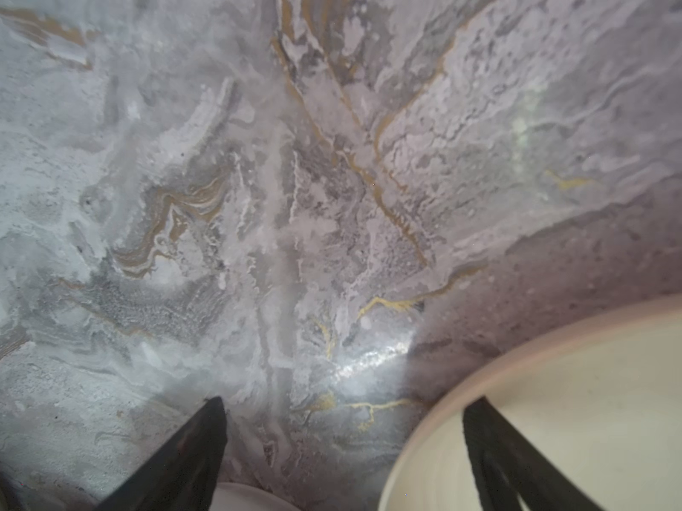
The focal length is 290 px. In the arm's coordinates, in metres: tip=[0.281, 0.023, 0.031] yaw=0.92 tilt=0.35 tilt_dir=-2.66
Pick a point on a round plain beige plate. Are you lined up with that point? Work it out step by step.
Round plain beige plate: pixel (629, 446)
Spot straight below the gripper: (357, 365)
Gap right in the image ~ 0.089 m
Gap up in the image ~ -0.006 m
Image right, in the arm's axes = (cos(yaw), sin(yaw)) = (cos(0.92), sin(0.92)) = (0.606, 0.796)
Image up, in the arm's axes = (-sin(yaw), cos(yaw)) = (-0.796, 0.606)
Move = gap right * image right + gap up * image up = 0.089 * (0.606, 0.796) + (-0.006) * (-0.796, 0.606) = (0.059, 0.067) m
New position = tip + move = (0.281, 0.023) + (0.059, 0.067) = (0.340, 0.090) m
Length of the move = sqrt(0.059**2 + 0.067**2) = 0.089 m
Lined up (within 0.02 m)? 0.089 >= 0.02, so no
